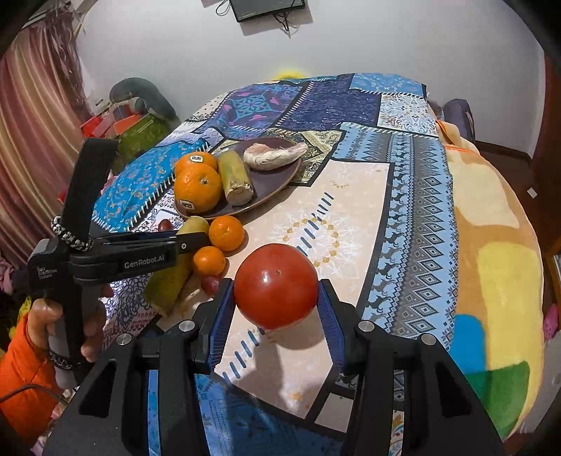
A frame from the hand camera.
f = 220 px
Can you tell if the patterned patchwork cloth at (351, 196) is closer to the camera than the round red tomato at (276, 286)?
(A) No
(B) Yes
(A)
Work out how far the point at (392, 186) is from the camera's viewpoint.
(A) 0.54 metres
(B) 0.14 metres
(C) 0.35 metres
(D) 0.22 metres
(D)
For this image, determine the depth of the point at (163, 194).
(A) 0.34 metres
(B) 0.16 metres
(A)
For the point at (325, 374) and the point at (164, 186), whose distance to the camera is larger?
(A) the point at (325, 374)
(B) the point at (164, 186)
(B)
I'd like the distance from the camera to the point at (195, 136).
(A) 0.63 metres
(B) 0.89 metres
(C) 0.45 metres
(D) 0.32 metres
(C)
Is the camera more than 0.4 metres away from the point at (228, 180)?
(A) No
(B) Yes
(A)
